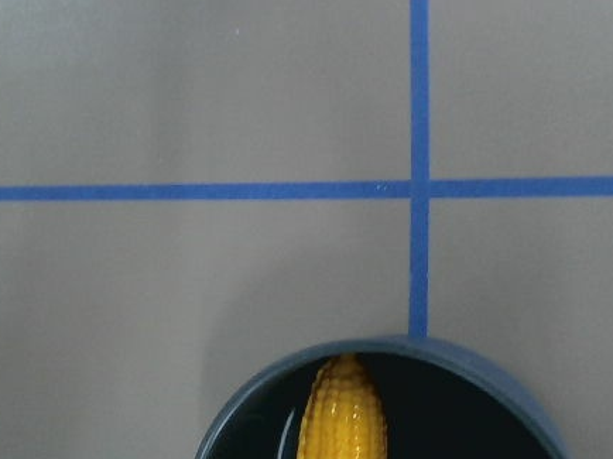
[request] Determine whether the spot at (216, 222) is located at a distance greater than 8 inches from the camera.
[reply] Yes
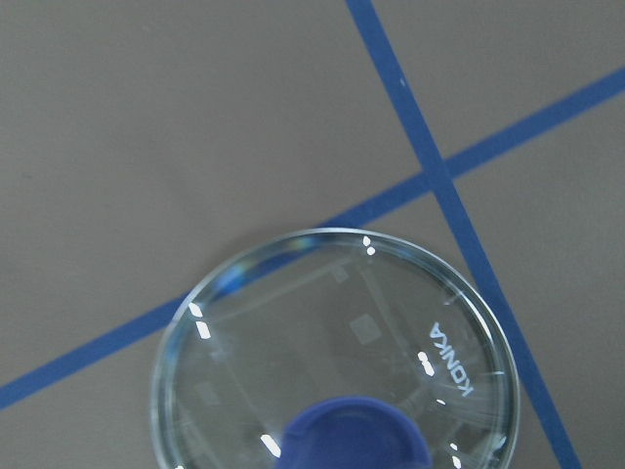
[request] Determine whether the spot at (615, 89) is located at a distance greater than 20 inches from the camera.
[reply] No
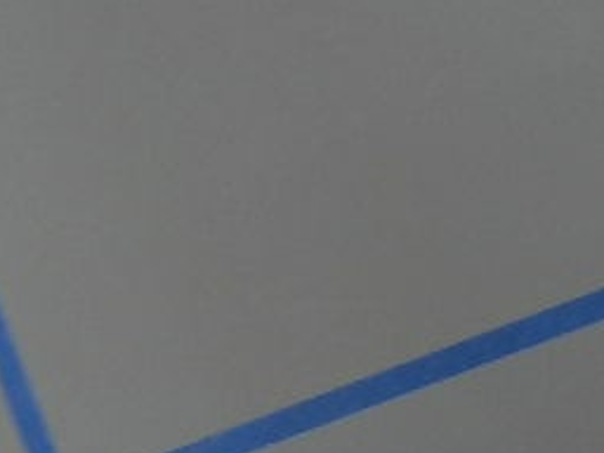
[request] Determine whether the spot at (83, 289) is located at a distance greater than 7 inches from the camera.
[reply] Yes
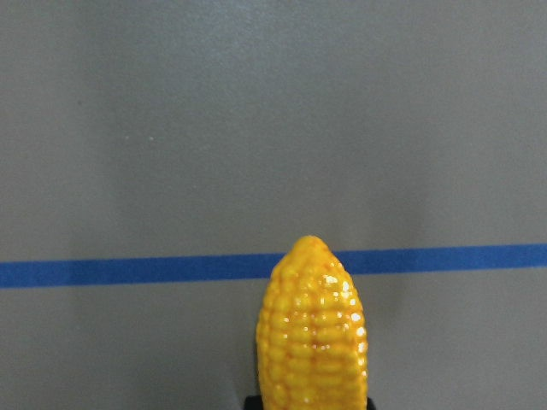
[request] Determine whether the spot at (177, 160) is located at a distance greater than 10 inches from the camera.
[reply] No
